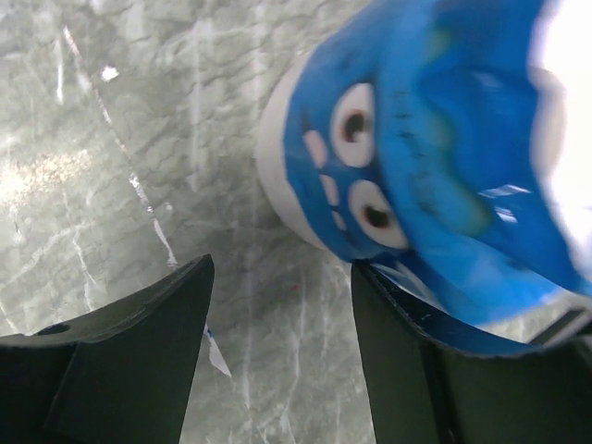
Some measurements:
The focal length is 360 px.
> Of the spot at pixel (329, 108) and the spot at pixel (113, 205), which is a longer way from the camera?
spot at pixel (113, 205)
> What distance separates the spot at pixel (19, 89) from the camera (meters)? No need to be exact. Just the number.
0.14
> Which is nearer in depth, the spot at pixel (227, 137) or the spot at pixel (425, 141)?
spot at pixel (425, 141)
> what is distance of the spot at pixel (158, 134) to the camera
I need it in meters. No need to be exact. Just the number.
0.16
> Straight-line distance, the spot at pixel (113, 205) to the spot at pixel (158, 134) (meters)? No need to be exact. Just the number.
0.04
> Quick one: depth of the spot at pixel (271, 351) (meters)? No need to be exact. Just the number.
0.19
